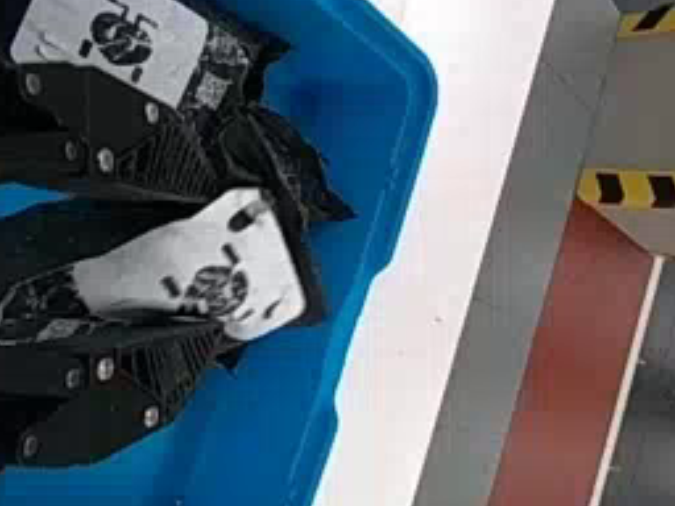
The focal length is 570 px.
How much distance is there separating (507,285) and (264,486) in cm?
170.1

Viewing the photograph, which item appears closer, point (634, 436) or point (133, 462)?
point (133, 462)

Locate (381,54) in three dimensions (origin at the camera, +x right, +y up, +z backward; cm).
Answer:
(2.4, 10.5, -30.4)

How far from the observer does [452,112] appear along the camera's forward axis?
1.435 feet

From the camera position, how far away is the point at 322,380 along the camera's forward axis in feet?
0.997

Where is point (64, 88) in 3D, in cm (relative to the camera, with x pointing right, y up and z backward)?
(-5.6, 3.4, -12.7)

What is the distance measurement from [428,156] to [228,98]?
0.600 feet

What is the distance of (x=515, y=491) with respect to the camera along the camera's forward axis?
82.96 inches

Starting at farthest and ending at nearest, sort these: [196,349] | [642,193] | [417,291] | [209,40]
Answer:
[642,193], [417,291], [209,40], [196,349]

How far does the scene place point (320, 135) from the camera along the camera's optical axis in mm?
355

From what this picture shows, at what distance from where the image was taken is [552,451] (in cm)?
223.9

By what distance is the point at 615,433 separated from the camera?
100.43 inches

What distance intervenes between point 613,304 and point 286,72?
2.410m

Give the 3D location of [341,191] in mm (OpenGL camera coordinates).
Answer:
(3, 36, -332)

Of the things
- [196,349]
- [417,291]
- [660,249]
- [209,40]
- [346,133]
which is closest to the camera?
[196,349]

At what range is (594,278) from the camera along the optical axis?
7.409 ft

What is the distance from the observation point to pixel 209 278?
0.555ft

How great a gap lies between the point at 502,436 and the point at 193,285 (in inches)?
81.64

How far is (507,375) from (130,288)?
199.2 centimetres

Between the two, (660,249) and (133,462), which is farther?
(660,249)

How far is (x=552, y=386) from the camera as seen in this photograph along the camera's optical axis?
2173 mm

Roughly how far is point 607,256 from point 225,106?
2.336m

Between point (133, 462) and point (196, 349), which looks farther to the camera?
point (133, 462)
